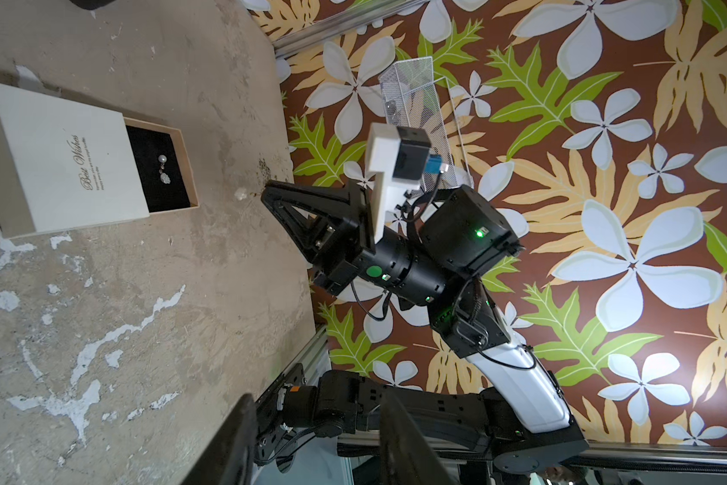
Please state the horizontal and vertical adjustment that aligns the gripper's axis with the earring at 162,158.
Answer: 17.5 cm left and 2.5 cm up
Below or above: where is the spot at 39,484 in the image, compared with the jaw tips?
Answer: below
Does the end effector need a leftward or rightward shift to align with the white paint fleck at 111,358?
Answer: left
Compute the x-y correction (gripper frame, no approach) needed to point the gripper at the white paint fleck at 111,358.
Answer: 19.1 cm left and 11.6 cm down
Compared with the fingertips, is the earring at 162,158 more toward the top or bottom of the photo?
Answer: top
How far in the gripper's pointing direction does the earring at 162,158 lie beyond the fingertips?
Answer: 26.3 cm
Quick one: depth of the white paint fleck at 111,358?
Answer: 26.2 cm
